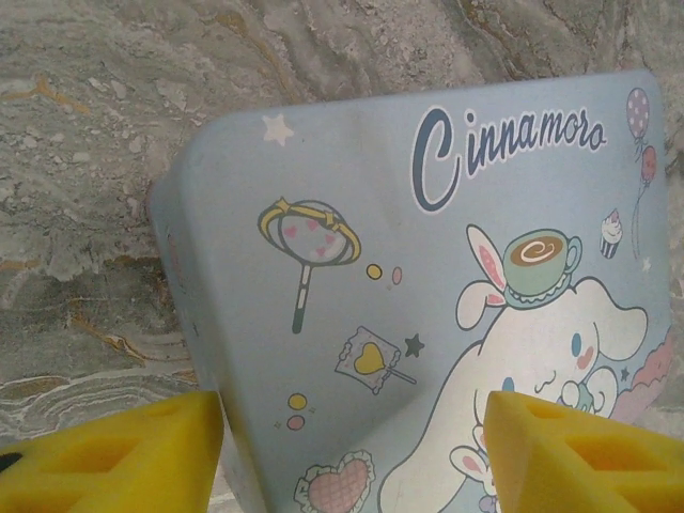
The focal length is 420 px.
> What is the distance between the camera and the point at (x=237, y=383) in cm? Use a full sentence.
The camera is separated from the point at (x=237, y=383) by 7.7 centimetres.
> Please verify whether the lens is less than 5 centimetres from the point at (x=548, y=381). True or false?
false
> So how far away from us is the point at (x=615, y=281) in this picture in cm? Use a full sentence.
The camera sees the point at (x=615, y=281) at a depth of 14.5 centimetres.
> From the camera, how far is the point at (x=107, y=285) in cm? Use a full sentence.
Measured from the camera, the point at (x=107, y=285) is 13.0 centimetres away.
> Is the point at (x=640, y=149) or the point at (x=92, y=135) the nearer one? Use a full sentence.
In this photo, of the point at (x=640, y=149) and the point at (x=92, y=135), the one closer to the camera is the point at (x=92, y=135).
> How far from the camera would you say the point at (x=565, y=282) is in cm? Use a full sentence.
The distance between the camera and the point at (x=565, y=282) comes out to 12.9 centimetres.
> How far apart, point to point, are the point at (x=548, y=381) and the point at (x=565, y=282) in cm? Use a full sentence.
The direct distance between the point at (x=548, y=381) and the point at (x=565, y=282) works out to 3.1 centimetres.
